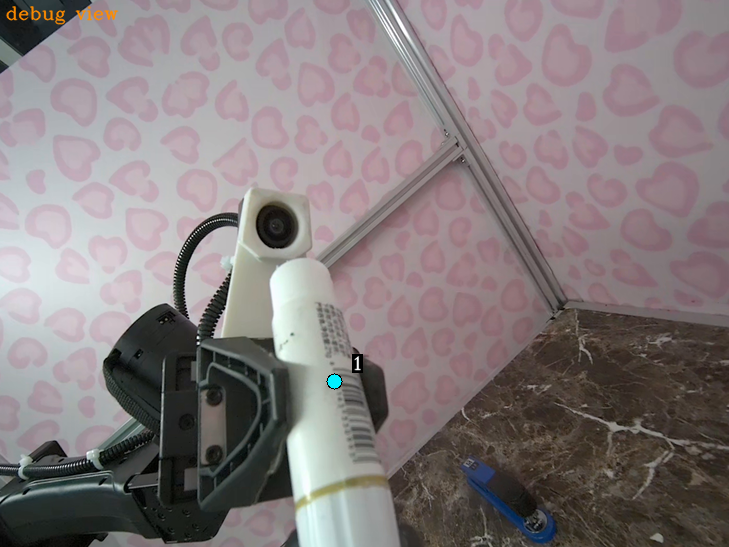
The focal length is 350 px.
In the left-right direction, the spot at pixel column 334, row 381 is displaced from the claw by 0.3cm left.
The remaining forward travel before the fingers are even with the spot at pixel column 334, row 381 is 2.0cm.
